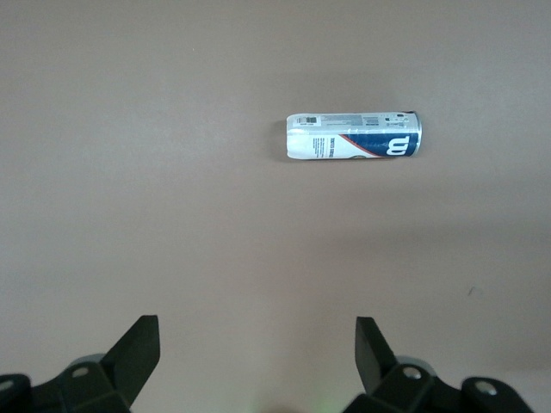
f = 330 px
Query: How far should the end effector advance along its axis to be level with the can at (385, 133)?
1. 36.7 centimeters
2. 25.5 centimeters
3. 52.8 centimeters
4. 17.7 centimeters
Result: 1. 36.7 centimeters
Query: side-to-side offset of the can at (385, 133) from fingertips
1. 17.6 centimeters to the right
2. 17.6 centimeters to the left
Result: 1. 17.6 centimeters to the right
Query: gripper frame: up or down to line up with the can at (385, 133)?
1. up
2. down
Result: 1. up
